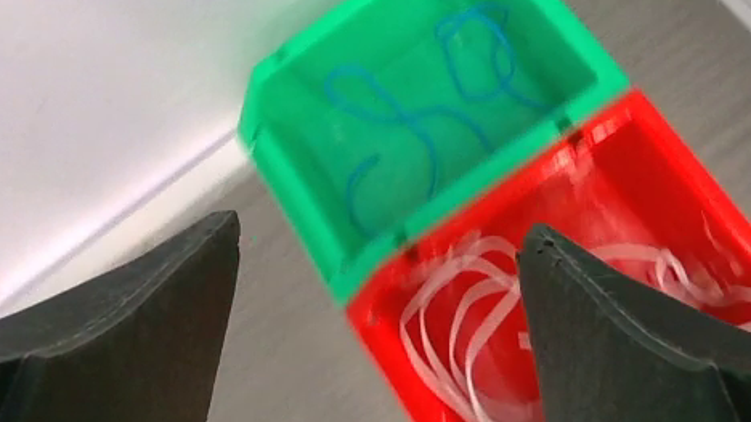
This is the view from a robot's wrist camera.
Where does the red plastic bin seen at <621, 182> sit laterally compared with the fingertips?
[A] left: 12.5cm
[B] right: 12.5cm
B
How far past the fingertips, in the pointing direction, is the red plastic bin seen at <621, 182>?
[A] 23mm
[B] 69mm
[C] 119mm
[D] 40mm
C
